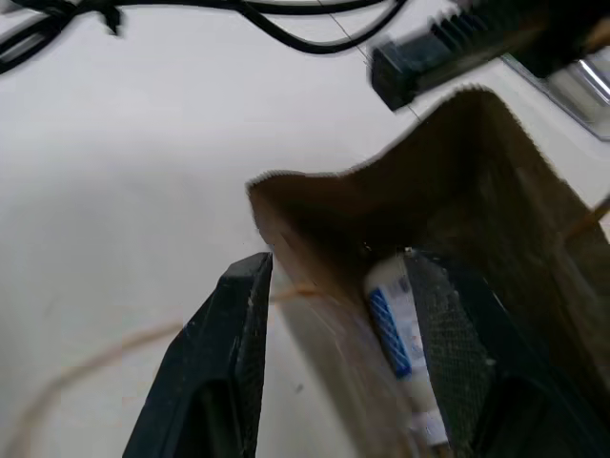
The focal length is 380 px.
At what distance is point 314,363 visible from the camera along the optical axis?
0.692 ft

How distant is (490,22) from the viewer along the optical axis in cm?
11.4

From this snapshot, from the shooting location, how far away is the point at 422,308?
3.48 inches

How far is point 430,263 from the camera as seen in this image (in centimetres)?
8.4

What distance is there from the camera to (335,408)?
0.653 feet

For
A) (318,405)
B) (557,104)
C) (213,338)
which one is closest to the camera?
(213,338)

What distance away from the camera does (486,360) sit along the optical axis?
2.31 inches

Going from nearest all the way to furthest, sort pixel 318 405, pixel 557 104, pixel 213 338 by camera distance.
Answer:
pixel 213 338 < pixel 318 405 < pixel 557 104

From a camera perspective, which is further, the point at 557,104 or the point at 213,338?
the point at 557,104

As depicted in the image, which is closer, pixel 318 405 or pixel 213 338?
pixel 213 338

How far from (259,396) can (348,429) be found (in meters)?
0.139

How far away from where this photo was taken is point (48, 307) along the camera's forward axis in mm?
208

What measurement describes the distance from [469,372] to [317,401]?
0.503 ft

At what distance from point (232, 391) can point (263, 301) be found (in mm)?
23

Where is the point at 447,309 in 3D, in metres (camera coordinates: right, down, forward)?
(0.029, 0.016, 0.073)

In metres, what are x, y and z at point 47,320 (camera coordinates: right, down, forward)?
(-0.139, 0.050, 0.204)

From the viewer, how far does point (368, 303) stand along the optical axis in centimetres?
21.7

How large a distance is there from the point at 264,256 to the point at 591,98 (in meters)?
0.513

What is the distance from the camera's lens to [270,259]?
3.55 inches

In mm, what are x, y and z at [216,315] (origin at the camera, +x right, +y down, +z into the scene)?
(-15, 16, 68)
